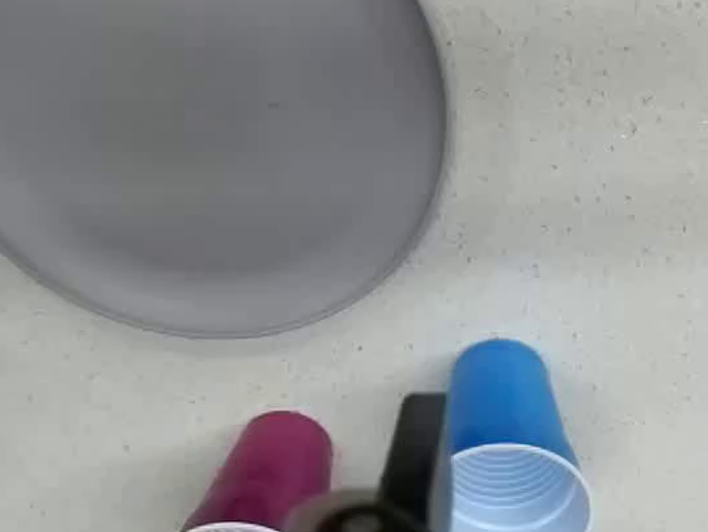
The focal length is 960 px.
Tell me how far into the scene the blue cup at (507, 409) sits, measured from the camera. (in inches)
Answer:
18.6 in
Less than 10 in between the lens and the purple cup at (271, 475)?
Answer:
no
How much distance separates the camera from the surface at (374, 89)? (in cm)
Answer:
48.6 cm
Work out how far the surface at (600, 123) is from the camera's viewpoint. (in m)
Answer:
0.482 m
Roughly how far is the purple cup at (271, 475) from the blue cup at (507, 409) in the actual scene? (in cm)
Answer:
13.1 cm
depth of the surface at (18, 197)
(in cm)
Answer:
54.2 cm
